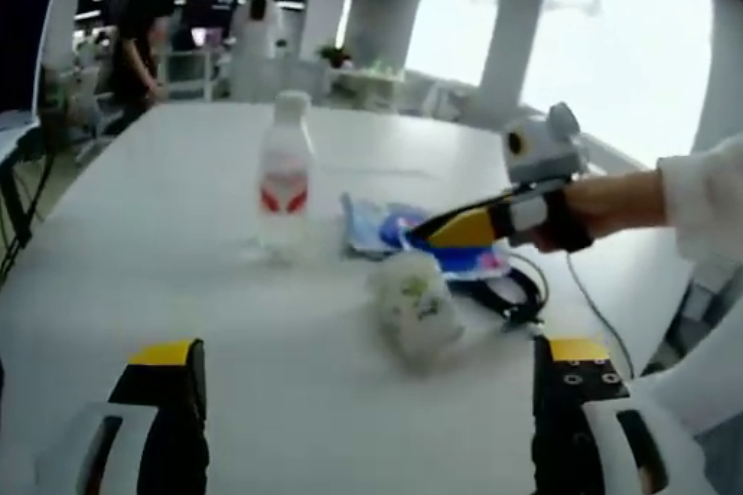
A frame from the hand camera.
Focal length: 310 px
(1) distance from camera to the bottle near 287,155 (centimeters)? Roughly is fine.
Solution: 28 centimeters
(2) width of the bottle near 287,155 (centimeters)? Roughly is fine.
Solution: 5 centimeters
